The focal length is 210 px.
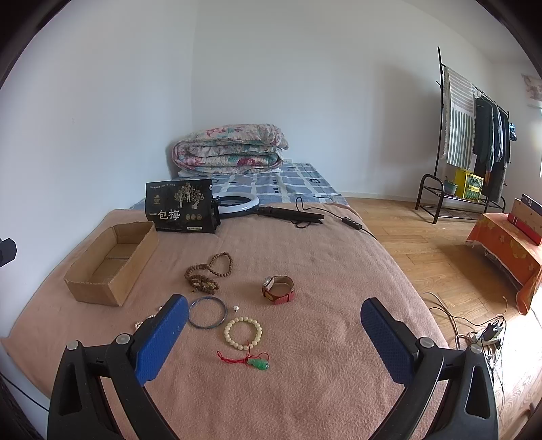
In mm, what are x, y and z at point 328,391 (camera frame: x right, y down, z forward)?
(72, 200, 206)

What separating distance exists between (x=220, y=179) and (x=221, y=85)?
37.28 inches

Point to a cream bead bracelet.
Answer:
(243,332)

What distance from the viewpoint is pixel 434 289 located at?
76.4 centimetres

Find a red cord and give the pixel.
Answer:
[229, 360]

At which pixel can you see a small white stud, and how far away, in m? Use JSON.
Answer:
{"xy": [236, 308], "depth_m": 0.331}

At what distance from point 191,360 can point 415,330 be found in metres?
0.368

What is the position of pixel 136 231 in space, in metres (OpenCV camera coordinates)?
(-0.384, -0.010, 0.499)

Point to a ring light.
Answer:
(237, 204)

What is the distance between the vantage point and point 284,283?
0.385m

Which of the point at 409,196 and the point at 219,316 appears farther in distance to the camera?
the point at 409,196

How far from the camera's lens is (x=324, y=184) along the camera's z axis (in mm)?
1097

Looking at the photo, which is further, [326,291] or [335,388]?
[326,291]

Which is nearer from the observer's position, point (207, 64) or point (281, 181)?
point (281, 181)

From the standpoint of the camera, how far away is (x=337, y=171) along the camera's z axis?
1.755 metres

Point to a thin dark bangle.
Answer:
(207,312)

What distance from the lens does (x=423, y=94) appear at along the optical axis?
130.5cm

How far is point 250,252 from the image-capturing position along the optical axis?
490 mm

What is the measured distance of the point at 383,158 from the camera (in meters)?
1.677

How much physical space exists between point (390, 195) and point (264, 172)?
1.369 m

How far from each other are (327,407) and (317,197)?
2.643ft

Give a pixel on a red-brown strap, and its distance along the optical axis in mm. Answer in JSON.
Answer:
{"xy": [278, 289], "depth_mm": 373}

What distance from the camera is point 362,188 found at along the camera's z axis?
182.8 centimetres
